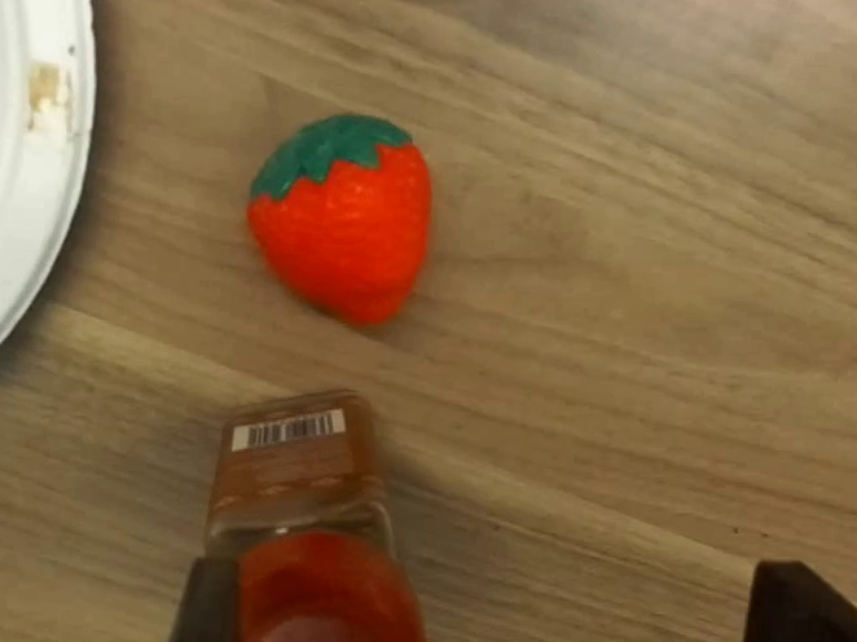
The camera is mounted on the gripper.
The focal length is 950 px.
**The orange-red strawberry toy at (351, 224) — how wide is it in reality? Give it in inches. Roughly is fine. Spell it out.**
Two inches

